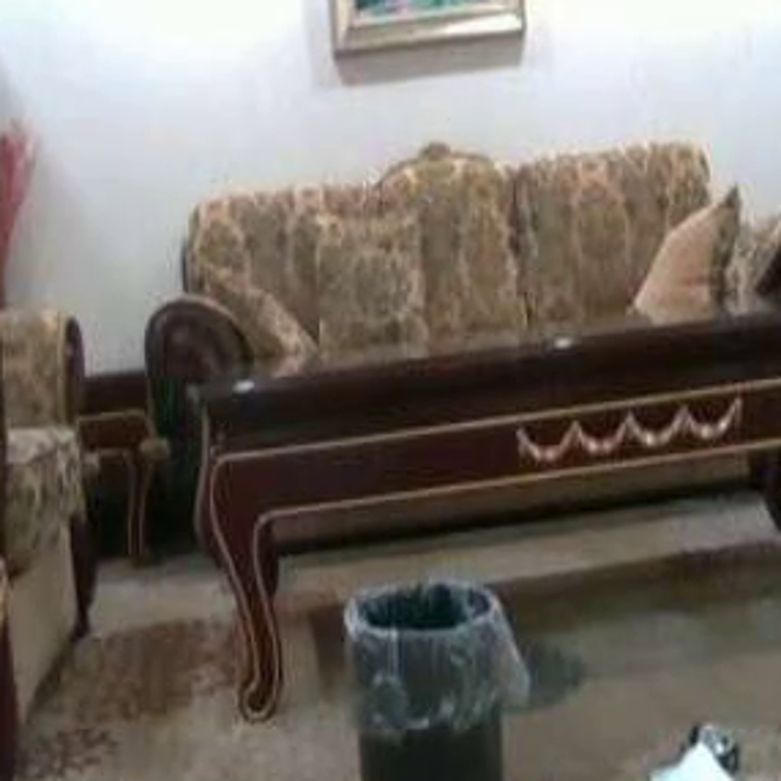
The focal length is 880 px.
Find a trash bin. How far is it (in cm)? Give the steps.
Position in the image: (435, 662)
Edges: (359, 730), (500, 719)
Apparent size = √((500 - 359)² + (730 - 719)²) = 141 px
True size ≈ 19.7 cm
Distance = focal length × true size / apparent size = 880 × 19.7 / 141 = 123.0 cm
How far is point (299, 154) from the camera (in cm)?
358.8
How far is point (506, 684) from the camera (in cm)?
122.1
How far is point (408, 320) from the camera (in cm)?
318.8
